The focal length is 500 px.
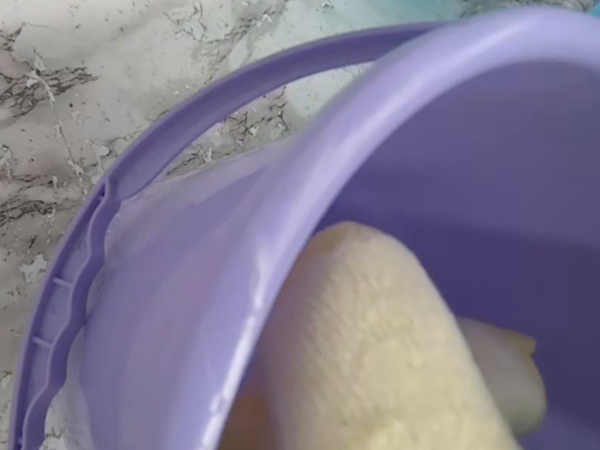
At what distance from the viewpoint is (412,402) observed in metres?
0.10

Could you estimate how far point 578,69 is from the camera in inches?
5.02

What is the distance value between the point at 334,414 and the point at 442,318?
0.03 m

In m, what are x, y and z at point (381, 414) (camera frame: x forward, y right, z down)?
(0.101, 0.013, 0.032)

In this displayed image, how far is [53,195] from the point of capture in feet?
0.89

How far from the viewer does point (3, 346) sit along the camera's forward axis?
0.23m

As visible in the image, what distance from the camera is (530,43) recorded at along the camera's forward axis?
11.1 cm

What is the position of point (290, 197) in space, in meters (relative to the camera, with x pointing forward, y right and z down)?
(0.082, -0.002, -0.004)

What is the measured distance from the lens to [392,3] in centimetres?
47.7

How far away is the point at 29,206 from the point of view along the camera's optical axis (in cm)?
26.0

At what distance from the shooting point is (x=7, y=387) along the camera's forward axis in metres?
0.23

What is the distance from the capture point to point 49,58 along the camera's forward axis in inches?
11.42

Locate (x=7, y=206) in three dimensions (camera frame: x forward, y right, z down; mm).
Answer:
(253, -164, -9)

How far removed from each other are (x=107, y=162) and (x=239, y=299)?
0.25m
